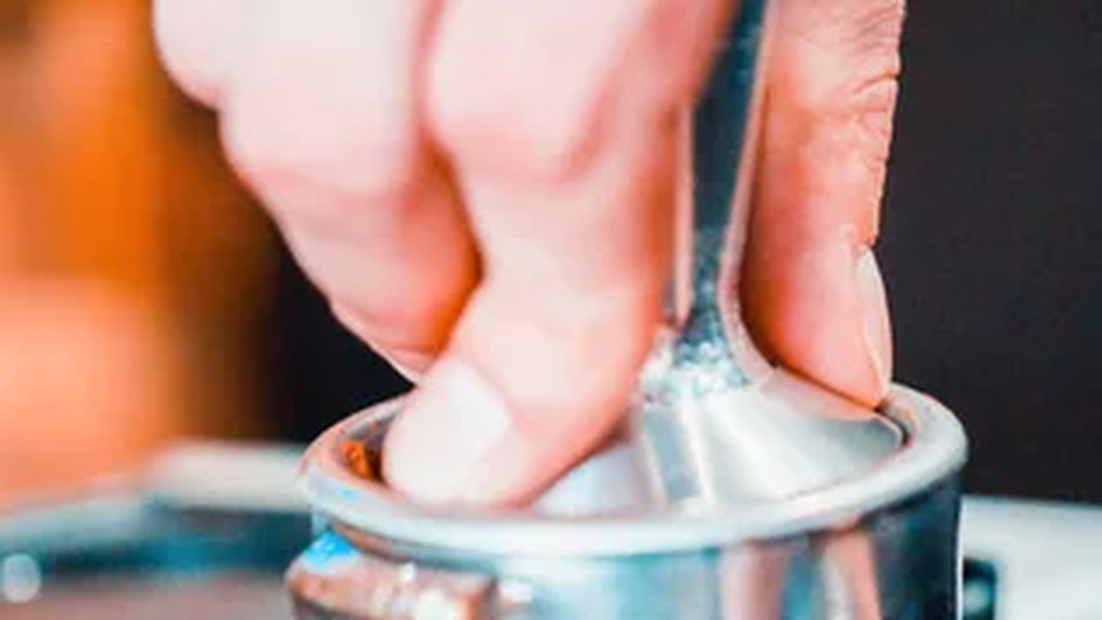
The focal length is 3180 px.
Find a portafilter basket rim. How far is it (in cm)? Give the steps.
Location: (617, 534)
Edge pixels: (316, 513), (960, 464)
Size in the image = sqrt((960 - 316)^2 + (513 - 464)^2) = 646 px
Real size: about 6.9 cm
Depth = focal length * real size / size in the image = 3180 * 6.9 / 646 = 34.0 cm
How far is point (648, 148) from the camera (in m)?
0.325
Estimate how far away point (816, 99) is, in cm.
38.5
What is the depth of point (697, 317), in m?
0.355
